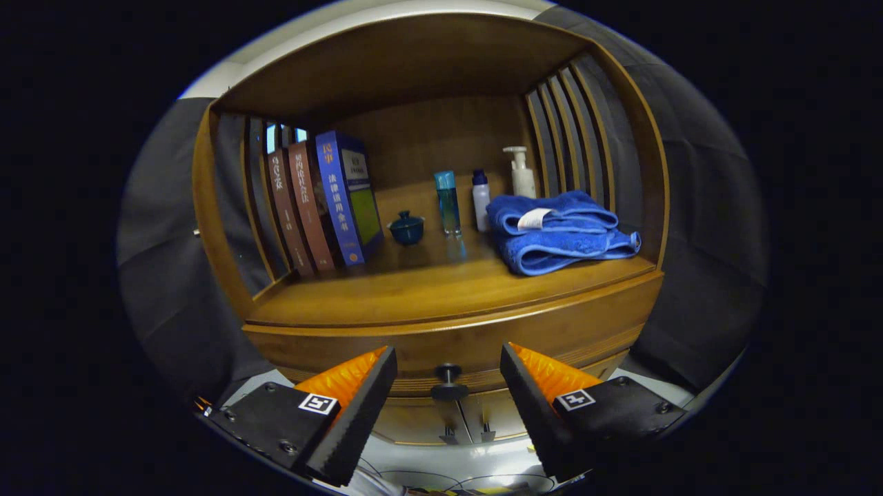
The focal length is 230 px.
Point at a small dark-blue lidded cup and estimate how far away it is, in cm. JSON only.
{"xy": [406, 228], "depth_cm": 41.2}
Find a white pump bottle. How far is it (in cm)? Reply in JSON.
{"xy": [521, 173], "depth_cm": 41.9}
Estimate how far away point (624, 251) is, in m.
0.222
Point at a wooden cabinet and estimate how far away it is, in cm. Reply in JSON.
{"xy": [441, 324], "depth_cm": 18.3}
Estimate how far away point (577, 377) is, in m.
0.080
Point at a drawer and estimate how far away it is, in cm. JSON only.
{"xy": [483, 337], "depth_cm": 18.2}
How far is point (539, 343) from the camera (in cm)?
19.0
